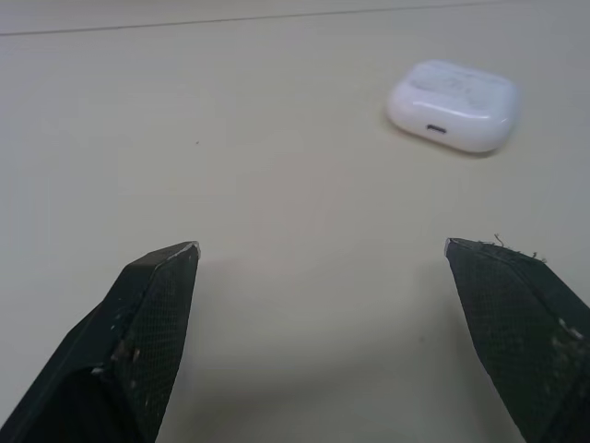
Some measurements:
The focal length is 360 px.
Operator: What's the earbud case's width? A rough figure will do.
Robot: 5 centimetres.
